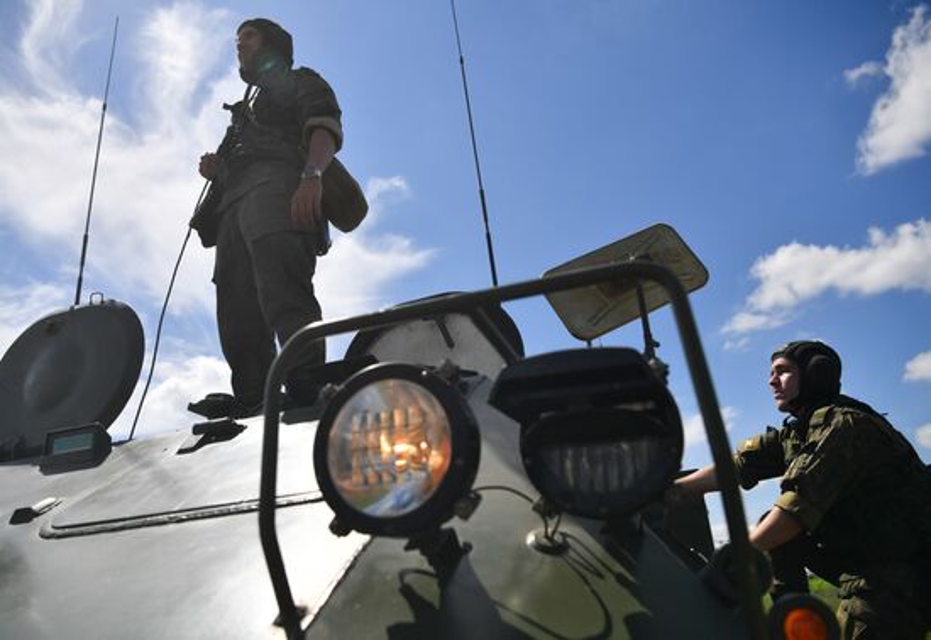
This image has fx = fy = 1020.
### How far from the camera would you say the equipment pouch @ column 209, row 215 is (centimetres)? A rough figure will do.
436 cm.

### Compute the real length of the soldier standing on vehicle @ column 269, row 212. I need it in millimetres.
1571 mm.

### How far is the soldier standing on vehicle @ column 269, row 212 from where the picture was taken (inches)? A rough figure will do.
156 in.

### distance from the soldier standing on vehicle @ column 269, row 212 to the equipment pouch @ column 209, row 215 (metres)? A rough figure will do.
0.53 m.

